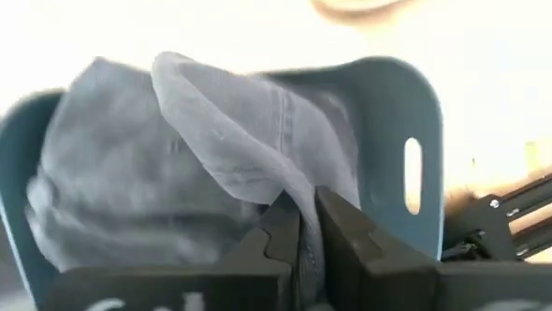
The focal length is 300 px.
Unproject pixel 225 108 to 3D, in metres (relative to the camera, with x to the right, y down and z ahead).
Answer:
(-0.021, -0.019, 0.125)

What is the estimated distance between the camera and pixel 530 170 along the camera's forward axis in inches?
12.37

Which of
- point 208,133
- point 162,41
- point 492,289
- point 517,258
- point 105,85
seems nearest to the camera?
point 492,289

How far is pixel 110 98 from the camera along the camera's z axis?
16.4cm

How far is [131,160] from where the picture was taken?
0.558 ft

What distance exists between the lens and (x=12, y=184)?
175 mm

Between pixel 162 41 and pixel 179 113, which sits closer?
pixel 179 113

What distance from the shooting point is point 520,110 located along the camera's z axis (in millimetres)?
299

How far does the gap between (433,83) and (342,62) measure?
93 mm

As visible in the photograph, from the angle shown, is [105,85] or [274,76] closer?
[105,85]

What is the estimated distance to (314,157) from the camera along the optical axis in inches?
5.03

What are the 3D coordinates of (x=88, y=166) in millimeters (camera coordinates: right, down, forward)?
(-101, 6, 165)

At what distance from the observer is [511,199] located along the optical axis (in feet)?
1.022

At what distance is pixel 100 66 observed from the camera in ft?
0.538

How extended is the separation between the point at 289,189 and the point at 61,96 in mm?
155

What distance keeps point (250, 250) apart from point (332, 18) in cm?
25.9

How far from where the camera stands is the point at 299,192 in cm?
9.2

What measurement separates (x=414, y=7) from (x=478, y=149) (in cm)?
15.6

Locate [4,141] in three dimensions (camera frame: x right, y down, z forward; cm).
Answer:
(-14.8, -0.7, 16.8)

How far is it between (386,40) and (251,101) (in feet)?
0.673

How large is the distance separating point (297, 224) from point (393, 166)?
0.666 feet

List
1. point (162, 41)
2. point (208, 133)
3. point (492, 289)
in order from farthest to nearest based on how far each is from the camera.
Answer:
1. point (162, 41)
2. point (208, 133)
3. point (492, 289)

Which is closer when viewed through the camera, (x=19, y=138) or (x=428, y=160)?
(x=19, y=138)
